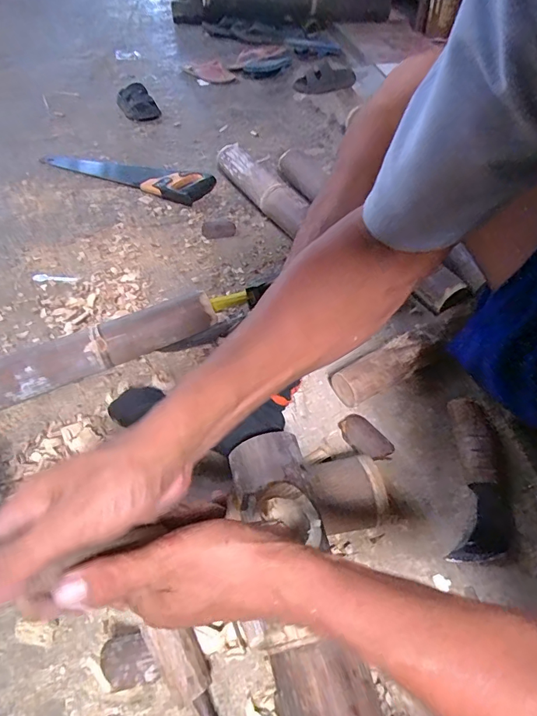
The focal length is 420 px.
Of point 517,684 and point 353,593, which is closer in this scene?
point 517,684

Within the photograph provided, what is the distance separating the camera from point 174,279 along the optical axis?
75.3 cm

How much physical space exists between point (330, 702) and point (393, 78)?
557mm

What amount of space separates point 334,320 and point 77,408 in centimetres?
43.6

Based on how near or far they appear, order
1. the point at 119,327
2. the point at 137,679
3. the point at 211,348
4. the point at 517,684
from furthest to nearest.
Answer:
1. the point at 211,348
2. the point at 119,327
3. the point at 137,679
4. the point at 517,684

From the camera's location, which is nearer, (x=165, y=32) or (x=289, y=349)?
(x=289, y=349)

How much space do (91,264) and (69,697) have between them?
2.085 feet

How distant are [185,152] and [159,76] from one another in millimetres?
466

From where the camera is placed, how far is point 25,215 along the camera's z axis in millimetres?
837

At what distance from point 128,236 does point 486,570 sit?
0.793m

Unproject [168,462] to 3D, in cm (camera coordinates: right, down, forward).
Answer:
(-6.2, 6.4, 26.2)

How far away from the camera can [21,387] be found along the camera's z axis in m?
0.550

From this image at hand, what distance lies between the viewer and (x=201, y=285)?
2.470 ft

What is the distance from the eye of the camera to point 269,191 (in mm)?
842

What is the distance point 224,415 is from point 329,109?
1.217 meters

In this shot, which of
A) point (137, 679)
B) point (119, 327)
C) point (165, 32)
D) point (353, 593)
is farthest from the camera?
point (165, 32)

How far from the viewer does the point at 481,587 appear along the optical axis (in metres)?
0.479

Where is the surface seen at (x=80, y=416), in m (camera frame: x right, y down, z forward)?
(-0.263, 0.080, 0.580)

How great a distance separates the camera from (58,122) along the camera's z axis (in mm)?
1035

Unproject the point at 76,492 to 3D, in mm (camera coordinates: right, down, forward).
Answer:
(-107, 74, 235)

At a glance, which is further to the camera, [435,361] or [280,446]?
[435,361]

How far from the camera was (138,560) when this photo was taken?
0.247m

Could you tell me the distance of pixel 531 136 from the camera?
0.711 feet
